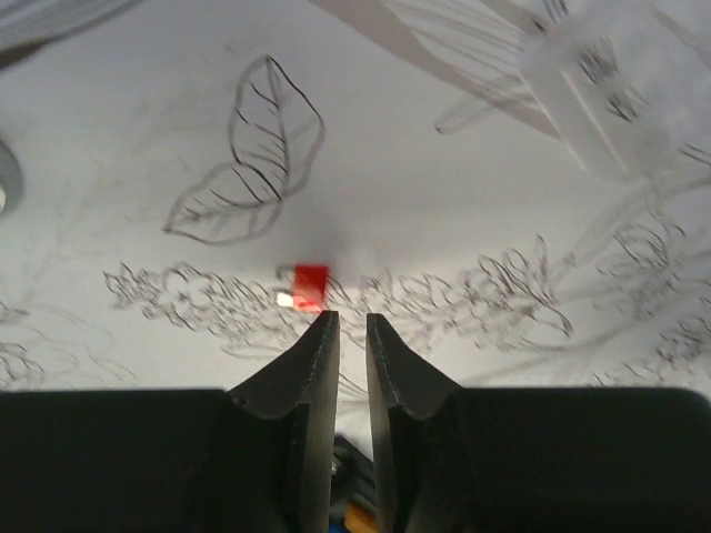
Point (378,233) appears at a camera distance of 155 mm.
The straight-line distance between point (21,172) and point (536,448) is 163 mm.
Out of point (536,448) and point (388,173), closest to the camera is point (536,448).
